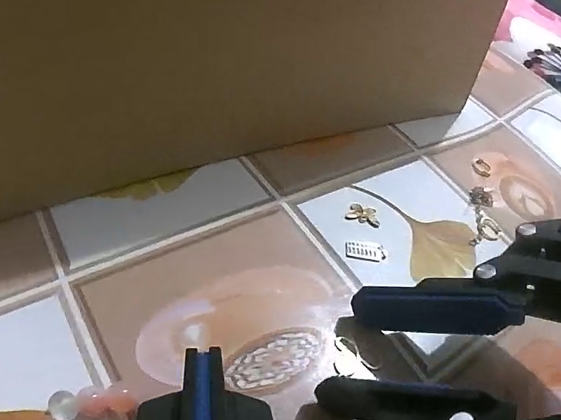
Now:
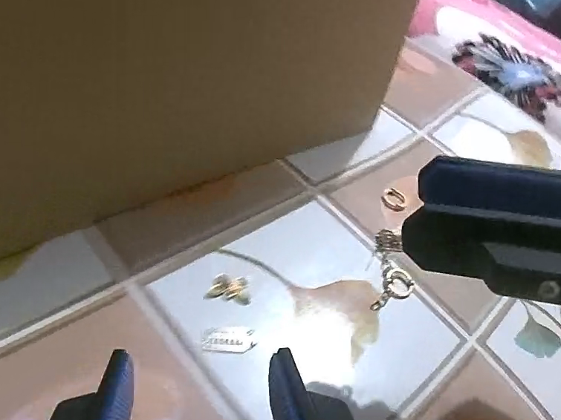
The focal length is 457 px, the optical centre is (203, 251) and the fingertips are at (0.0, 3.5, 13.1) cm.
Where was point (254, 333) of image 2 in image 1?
[384, 249]
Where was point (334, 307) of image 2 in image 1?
[443, 239]
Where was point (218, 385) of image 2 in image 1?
[360, 283]
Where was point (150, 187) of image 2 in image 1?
[285, 133]
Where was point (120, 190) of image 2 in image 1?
[260, 133]
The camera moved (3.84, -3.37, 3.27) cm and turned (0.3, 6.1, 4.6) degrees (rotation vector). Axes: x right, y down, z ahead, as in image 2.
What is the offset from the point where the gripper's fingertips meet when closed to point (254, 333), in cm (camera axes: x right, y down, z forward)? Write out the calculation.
In image 1: (384, 249)
Lens distortion: small
Without the rotation = (384, 249) rotated by (-0.3, -6.1, -4.6) degrees = (329, 239)
Shift in y = 239 - 333 = -94 px
Pixels from centre = 239 - 251 = -12 px
Depth = (focal length × move down - pixels from centre × move ahead) / shift = (457 × (-3.37) - (-12) × 3.27) / (-94) = (-1540.09 - (-39.24)) / (-94) = -1500.85 / (-94) = 16.0 cm
Right of the camera = (x - centre x) × depth / focal length = (254 - 203) × 16.0 / 457 = 1.8 cm
Down from the camera = (y - centre y) × depth / focal length = (333 - 251) × 16.0 / 457 = 2.9 cm
Offset = (right, down, depth) - fingertips = (1.8, 2.9, 16.0) - (0.0, 3.5, 13.1) = (1.8, -0.6, 2.9) cm
Is that point where the fingertips would close? no
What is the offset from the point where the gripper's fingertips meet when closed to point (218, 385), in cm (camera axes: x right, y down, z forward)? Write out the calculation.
In image 1: (360, 283)
Lens distortion: small
Without the rotation = (360, 283) rotated by (-0.3, -6.1, -4.6) degrees = (309, 274)
Shift in y = 274 - 385 = -111 px
Pixels from centre = 274 - 251 = 23 px
Depth = (focal length × move down - pixels from centre × move ahead) / shift = (457 × (-3.37) - 23 × 3.27) / (-111) = (-1540.09 - 75.21) / (-111) = -1615.3 / (-111) = 14.6 cm
Right of the camera = (x - centre x) × depth / focal length = (218 - 203) × 14.6 / 457 = 0.5 cm
Down from the camera = (y - centre y) × depth / focal length = (385 - 251) × 14.6 / 457 = 4.3 cm
Offset = (right, down, depth) - fingertips = (0.5, 4.3, 14.6) - (0.0, 3.5, 13.1) = (0.5, 0.8, 1.5) cm
Is that point where the fingertips would close? maybe
